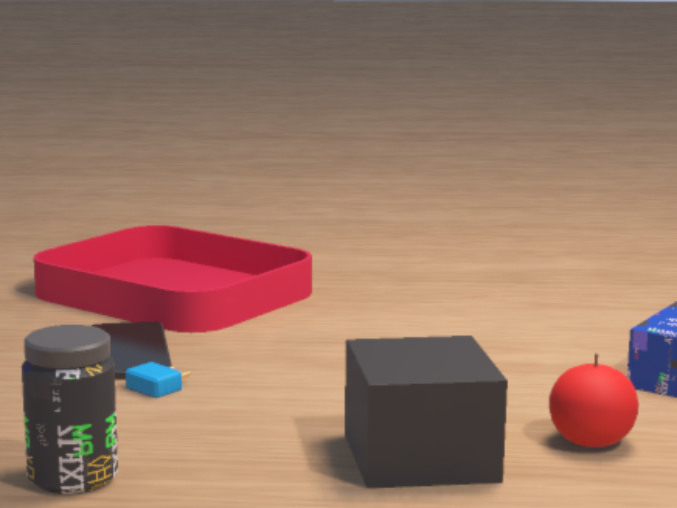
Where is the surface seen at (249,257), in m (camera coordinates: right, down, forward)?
(-0.095, 0.003, 1.501)

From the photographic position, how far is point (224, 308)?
1.318m

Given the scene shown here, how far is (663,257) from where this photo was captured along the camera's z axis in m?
1.606

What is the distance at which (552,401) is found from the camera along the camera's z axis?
1041mm

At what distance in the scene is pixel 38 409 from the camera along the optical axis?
3.056 ft

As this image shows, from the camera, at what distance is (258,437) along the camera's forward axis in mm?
1055

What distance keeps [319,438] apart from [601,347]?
0.342 m

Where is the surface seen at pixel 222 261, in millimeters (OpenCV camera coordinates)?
(-125, 8, 1523)

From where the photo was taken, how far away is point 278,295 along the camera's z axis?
1.385 metres

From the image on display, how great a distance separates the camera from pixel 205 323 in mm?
1309

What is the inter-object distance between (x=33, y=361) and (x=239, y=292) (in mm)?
420

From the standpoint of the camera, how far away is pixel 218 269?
1.522 metres

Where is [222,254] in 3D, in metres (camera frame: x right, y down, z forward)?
(-0.125, 0.000, 1.521)

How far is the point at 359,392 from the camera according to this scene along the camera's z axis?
98.6cm
